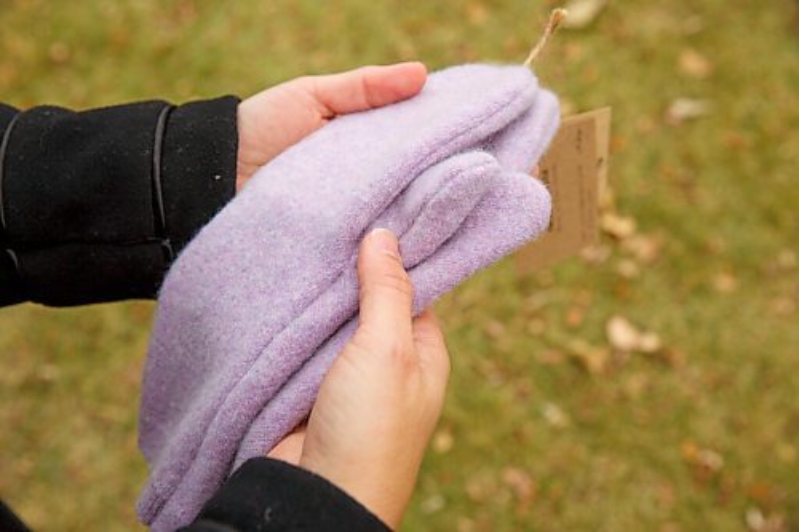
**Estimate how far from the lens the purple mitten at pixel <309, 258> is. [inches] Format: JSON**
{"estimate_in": 22.9}

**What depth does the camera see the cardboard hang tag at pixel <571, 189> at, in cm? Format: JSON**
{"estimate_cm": 65.5}

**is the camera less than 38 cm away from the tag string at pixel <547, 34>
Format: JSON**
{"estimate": false}

